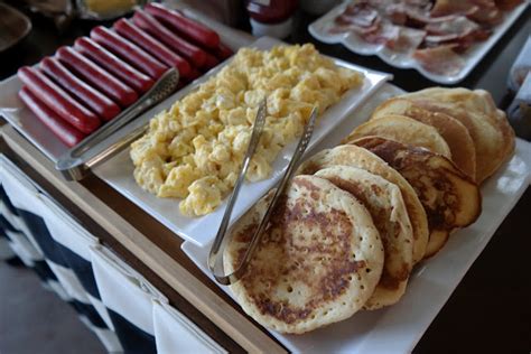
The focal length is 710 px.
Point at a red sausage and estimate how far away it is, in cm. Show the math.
Pixel: (58, 100)
Opposite edges: (19, 68), (95, 129)
Size in pixels = √((95 − 19)² + (129 − 68)²) = 97 px
Real size ≈ 10.3 cm
Depth = focal length × real size / size in pixels = 710 × 10.3 / 97 = 75.4 cm
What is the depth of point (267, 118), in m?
0.71
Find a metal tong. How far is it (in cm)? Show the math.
Pixel: (270, 208)
Opposite edges: (219, 280), (315, 108)
Size in pixels = √((315 − 219)² + (280 − 108)²) = 197 px
Real size ≈ 16.8 cm
Depth = focal length × real size / size in pixels = 710 × 16.8 / 197 = 60.5 cm
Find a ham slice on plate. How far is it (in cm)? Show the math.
Pixel: (455, 33)
Opposite edges: (428, 33), (490, 31)
Size in pixels = √((490 − 428)² + (33 − 31)²) = 62 px
Real size ≈ 7.5 cm
Depth = focal length × real size / size in pixels = 710 × 7.5 / 62 = 85.9 cm
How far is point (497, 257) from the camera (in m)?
0.66
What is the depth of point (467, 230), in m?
0.63
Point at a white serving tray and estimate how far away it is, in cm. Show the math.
Pixel: (250, 189)
Opposite edges: (138, 205), (389, 77)
Size in pixels = √((389 − 138)² + (205 − 77)²) = 282 px
Real size ≈ 26.6 cm
Depth = focal length × real size / size in pixels = 710 × 26.6 / 282 = 67.0 cm
